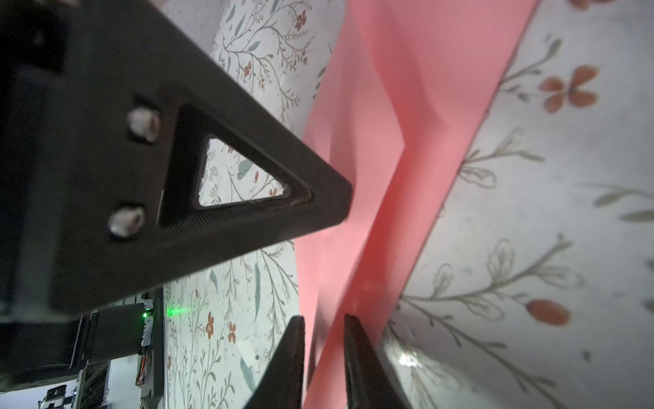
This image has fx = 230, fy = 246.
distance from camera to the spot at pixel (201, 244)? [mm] The estimated depth of the spot at pixel (201, 244) from the camera is 60 mm.
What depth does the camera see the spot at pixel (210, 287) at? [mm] Relative to the camera, the spot at pixel (210, 287) sits at a depth of 218 mm.
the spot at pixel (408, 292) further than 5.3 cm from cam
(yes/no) Yes.
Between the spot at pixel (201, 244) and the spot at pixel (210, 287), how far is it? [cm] The actual distance between the spot at pixel (210, 287) and the spot at pixel (201, 244) is close to 19 cm.
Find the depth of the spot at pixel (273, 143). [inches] The depth of the spot at pixel (273, 143) is 3 in.
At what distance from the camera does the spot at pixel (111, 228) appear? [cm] The depth of the spot at pixel (111, 228) is 5 cm.
